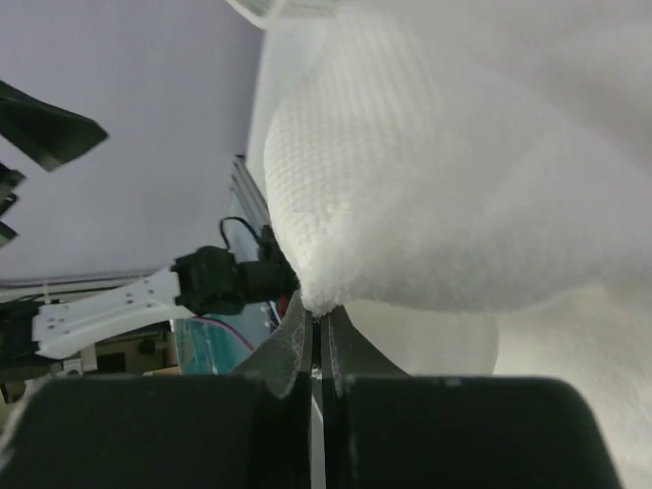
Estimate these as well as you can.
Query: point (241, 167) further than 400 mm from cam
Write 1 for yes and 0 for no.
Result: 1
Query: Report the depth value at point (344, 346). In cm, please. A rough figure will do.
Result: about 9 cm
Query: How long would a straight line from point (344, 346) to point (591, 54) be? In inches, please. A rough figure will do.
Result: about 9 in
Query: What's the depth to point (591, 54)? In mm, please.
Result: about 210 mm
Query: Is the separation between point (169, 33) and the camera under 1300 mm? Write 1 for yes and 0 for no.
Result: 1
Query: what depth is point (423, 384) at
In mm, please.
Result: about 34 mm
